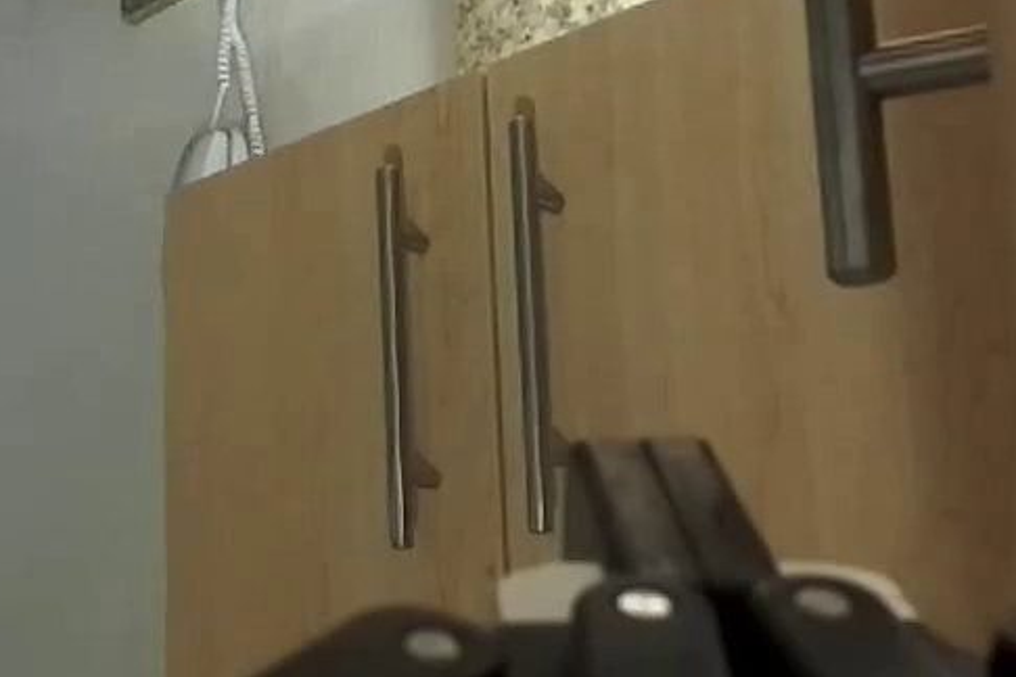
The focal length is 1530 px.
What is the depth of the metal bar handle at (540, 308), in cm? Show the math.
Real span ≈ 22.0 cm
Edges: (531, 105), (551, 532)
Apparent span = sqrt((551 - 531)^2 + (532 - 105)^2) = 427 px
Depth = focal length * real span / apparent span = 1530 * 22.0 / 427 = 78.8 cm
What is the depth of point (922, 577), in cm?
60.6
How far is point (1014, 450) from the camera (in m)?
0.587
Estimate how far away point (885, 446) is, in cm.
62.4
